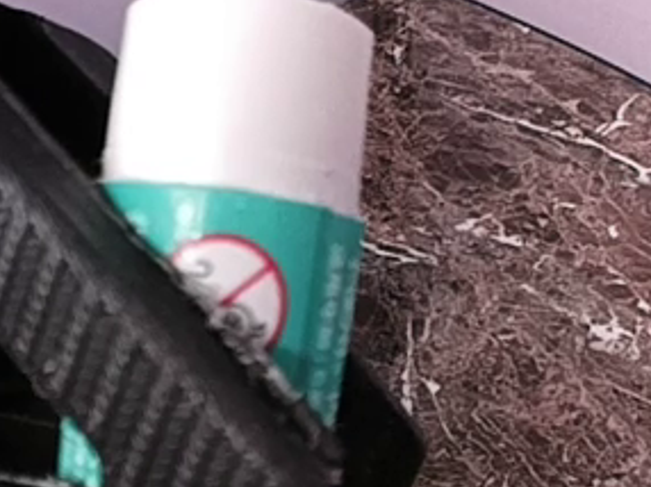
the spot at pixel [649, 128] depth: 57cm.
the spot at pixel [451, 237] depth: 50cm.
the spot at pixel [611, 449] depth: 38cm.
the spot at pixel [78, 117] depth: 11cm.
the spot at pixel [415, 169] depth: 54cm.
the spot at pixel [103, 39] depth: 60cm.
